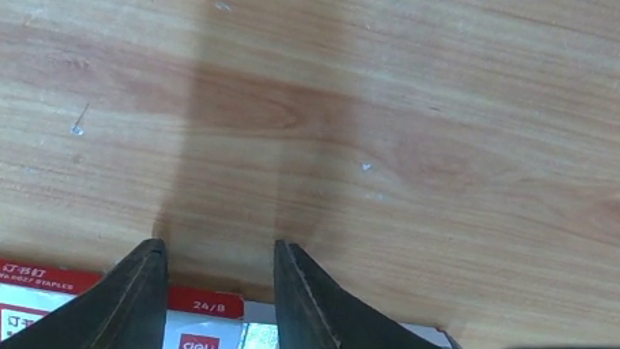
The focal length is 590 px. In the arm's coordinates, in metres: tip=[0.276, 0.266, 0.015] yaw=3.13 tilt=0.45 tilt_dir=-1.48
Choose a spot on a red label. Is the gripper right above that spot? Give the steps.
Red label: at (195, 346)
Spot straight below the gripper: (201, 251)
Error right in the picture ≈ -0.002 m
Error up in the picture ≈ -0.021 m
Picture right, in the arm's axes = (cos(yaw), sin(yaw)) = (cos(3.13), sin(3.13)) = (-1.000, 0.012)
Picture up, in the arm's axes = (-sin(yaw), cos(yaw)) = (-0.012, -1.000)
Move = error right × picture right + error up × picture up = -0.002 × (-1.000, 0.012) + (-0.021) × (-0.012, -1.000) = (0.002, 0.021) m
Target = tip + move = (0.276, 0.266) + (0.002, 0.021) = (0.278, 0.287) m
Length of the move = √(0.002² + 0.021²) = 0.021 m
Lined up (within 0.02 m)? 0.021 ≥ 0.02, so no
